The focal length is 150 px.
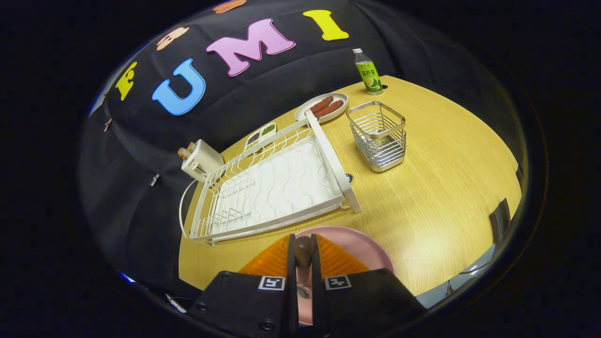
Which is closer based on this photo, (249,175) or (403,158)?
(403,158)

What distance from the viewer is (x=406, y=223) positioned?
169 millimetres

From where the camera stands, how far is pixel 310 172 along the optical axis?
1.066 ft

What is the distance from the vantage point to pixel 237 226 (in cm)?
33.2

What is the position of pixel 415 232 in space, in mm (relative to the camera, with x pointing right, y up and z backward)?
(149, -88, -152)

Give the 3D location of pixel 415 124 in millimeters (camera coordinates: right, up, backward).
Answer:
(251, 131, -262)

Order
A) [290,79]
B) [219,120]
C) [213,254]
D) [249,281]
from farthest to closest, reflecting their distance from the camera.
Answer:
[219,120] → [290,79] → [213,254] → [249,281]

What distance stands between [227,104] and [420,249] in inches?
34.57

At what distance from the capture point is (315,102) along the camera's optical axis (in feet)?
1.788

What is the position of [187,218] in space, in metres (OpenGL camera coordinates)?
(-0.600, -0.251, -0.586)

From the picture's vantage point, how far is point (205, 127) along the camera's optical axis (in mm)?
667

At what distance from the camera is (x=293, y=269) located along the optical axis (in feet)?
0.269

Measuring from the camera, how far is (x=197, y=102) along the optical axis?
0.548 metres

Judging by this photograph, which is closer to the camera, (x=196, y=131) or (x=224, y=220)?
(x=224, y=220)

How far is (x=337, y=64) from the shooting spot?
55.3 cm

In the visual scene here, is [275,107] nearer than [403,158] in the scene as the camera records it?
No

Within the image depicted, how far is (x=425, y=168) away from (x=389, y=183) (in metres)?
0.073

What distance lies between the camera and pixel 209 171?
1.722 feet

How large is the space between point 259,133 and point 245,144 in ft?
0.270

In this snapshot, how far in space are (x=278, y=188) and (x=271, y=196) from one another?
0.092 feet

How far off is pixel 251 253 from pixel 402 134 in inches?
14.64

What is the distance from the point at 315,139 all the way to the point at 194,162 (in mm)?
457

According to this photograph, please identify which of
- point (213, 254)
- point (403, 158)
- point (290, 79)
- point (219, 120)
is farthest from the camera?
point (219, 120)
